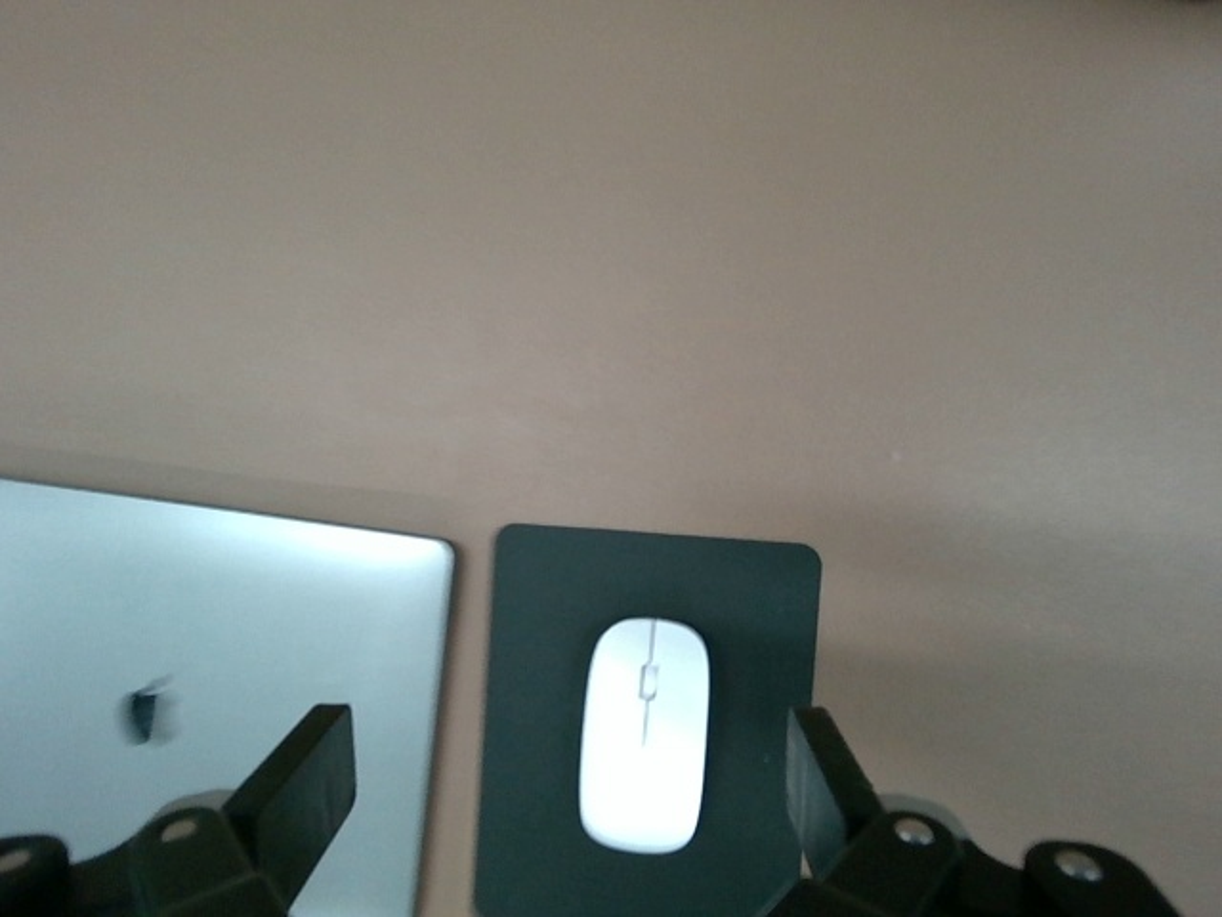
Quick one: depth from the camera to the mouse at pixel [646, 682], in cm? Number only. 35.9
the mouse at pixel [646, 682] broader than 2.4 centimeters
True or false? True.
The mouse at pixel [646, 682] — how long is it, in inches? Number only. 4.5
